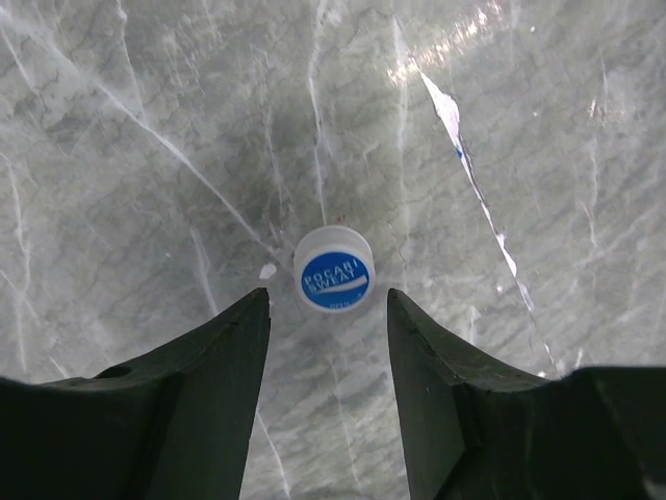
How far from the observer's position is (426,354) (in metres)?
0.086

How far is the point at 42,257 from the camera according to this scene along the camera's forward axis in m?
0.153

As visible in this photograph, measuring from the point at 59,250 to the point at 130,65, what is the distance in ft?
0.247

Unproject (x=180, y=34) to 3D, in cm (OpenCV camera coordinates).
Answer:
(-4.8, -6.3, 12.0)

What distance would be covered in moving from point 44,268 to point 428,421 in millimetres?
154

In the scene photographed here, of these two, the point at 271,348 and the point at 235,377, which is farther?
the point at 271,348

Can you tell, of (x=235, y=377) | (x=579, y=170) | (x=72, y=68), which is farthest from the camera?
(x=579, y=170)

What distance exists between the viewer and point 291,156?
0.459 feet

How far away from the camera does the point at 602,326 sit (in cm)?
18.6

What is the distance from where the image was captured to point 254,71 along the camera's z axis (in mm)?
126

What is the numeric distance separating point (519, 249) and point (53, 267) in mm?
181

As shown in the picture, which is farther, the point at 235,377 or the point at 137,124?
the point at 137,124

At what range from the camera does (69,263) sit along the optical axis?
0.154m

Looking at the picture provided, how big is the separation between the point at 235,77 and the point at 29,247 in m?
0.101

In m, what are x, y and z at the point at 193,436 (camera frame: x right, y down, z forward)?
(-0.027, 0.035, 0.075)

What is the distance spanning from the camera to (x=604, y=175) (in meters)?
0.150

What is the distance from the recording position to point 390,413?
206 millimetres

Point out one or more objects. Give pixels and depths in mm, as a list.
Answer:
- marble table (147, 125): 132 mm
- blue-rimmed cap (333, 268): 144 mm
